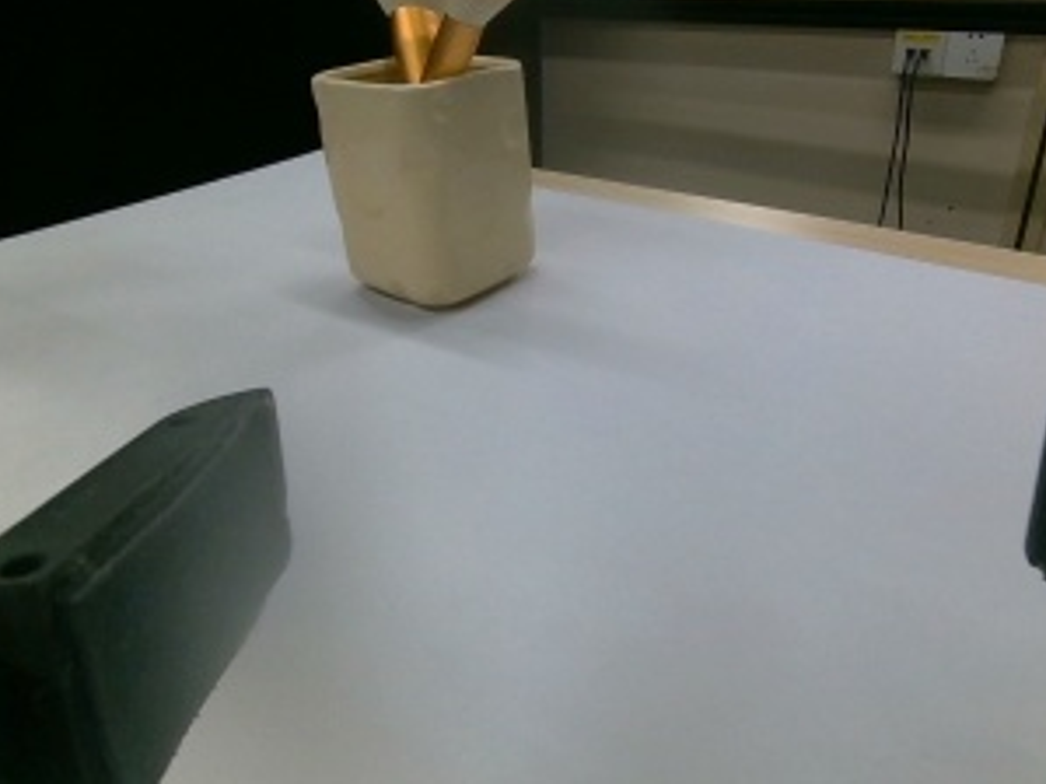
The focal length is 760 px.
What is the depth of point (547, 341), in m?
0.348
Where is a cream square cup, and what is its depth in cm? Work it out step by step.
Location: (425, 141)
Edges: (417, 84), (442, 307)
Apparent size = sqrt((442 - 417)^2 + (307 - 84)^2) = 224 px
Physical size: about 10.4 cm
Distance = focal length * physical size / apparent size = 760 * 10.4 / 224 = 35.3 cm
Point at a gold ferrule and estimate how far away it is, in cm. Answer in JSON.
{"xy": [456, 40], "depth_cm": 38.4}
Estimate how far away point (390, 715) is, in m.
0.183
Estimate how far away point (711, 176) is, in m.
1.619
